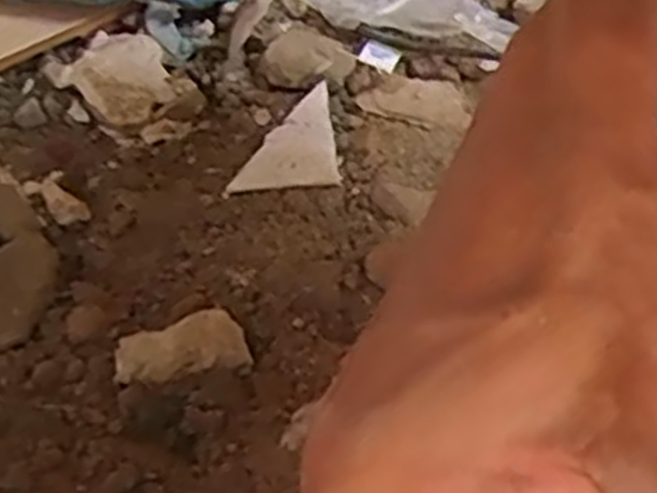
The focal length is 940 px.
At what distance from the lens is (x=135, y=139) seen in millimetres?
507

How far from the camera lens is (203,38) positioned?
0.583 metres

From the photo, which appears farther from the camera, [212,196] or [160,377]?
[212,196]

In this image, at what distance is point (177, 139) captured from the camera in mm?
505

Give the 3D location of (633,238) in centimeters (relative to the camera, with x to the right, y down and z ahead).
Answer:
(5.7, -0.1, 17.5)

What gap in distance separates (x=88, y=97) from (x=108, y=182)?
5.4 centimetres

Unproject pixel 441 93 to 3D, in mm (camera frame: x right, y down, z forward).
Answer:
(69, -93, 566)

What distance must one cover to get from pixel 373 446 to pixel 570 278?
0.048 m

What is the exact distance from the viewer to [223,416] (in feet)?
1.263

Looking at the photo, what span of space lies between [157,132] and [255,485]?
0.703ft

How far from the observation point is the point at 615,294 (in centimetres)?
17.2

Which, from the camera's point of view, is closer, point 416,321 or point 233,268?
point 416,321

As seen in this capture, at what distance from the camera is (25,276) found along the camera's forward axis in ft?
1.425

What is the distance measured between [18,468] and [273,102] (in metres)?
0.247

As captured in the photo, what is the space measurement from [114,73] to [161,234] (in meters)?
0.108

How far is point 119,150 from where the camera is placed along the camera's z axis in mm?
505

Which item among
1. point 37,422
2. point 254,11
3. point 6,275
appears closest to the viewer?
point 37,422

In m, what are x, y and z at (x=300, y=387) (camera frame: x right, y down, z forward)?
(-0.012, 0.061, 0.411)

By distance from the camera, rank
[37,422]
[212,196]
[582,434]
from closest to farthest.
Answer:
1. [582,434]
2. [37,422]
3. [212,196]

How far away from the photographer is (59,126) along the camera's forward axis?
51.7 cm

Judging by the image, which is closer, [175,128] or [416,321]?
[416,321]

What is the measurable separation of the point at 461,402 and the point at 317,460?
0.097 feet

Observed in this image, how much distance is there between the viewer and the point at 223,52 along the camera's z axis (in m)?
0.573
